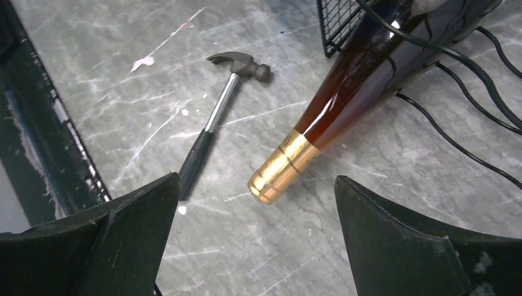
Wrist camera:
**Turn the picture a quarter turn clockwise: would the amber bottle @ (381, 61) be above or below the gold cap @ (296, 152)?
A: below
B: above**
A

**Which side of the amber bottle @ (381, 61) is its far side from the gripper, right or left, as the camera sees it?
A: left
B: right**
B

